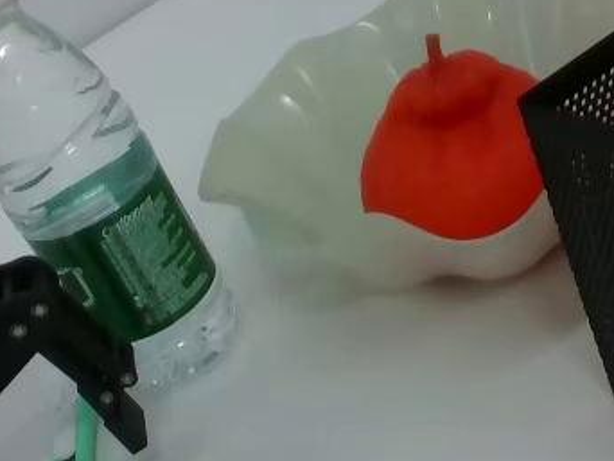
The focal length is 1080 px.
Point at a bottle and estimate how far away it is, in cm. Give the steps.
Pixel: (63, 155)
Edge pixels: (4, 207), (137, 124)
Apparent size = √((137 - 4)² + (207 - 124)²) = 157 px
Actual size ≈ 5.7 cm
Distance from the camera = focal length · actual size / apparent size = 1080 · 5.7 / 157 = 39.2 cm
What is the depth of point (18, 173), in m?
0.383
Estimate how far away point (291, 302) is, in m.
0.452
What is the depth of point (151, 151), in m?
0.411
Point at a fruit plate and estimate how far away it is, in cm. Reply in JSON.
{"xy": [282, 160], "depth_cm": 48.6}
